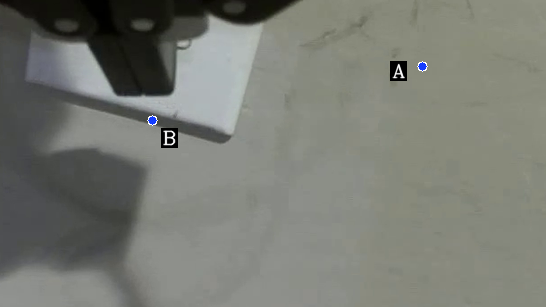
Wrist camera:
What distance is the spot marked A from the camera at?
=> Maybe 0.234 m.
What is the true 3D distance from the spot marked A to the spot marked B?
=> Straight line: 0.102 m.
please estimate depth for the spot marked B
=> Depth: 0.247 m.
